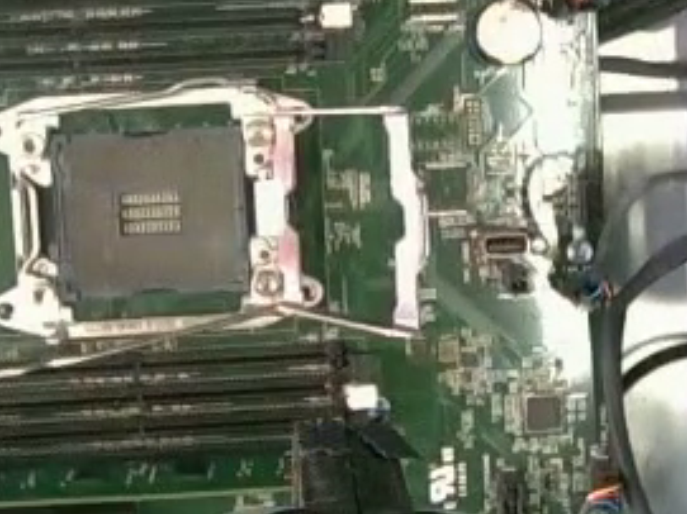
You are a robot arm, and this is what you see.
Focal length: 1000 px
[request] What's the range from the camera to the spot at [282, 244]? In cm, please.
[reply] 30.8 centimeters.
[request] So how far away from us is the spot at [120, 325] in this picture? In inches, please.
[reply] 12.3 inches.
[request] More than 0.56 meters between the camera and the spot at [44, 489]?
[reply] No.
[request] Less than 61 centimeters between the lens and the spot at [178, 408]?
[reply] Yes.
